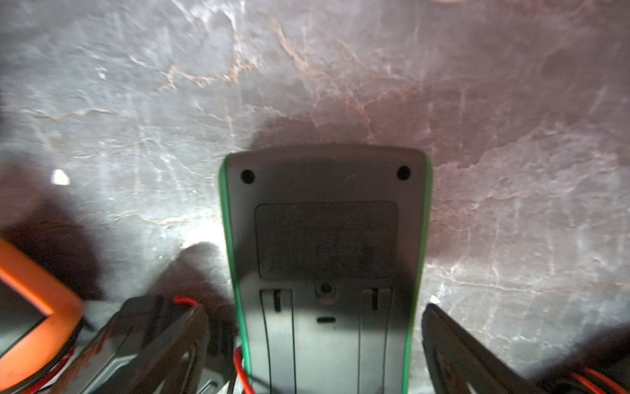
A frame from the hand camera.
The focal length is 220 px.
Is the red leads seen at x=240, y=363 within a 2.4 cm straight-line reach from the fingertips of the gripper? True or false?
False.
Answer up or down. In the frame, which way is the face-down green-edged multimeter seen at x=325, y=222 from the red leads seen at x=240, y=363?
Up.
